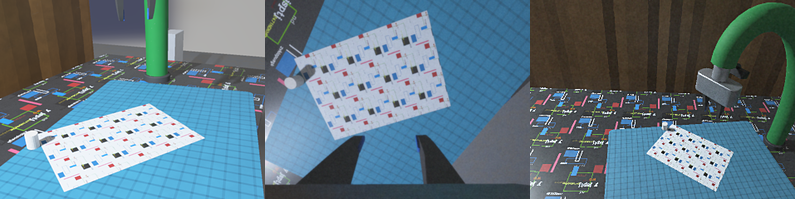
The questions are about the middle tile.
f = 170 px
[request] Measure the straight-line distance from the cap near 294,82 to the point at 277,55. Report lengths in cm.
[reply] 7.7 centimetres
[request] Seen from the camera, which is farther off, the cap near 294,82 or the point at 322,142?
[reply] the point at 322,142
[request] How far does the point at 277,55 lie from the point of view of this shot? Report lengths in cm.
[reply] 35.9 centimetres
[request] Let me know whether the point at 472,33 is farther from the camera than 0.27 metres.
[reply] yes
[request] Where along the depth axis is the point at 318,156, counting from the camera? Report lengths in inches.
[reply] 17.1 inches
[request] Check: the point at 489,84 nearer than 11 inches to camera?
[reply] no
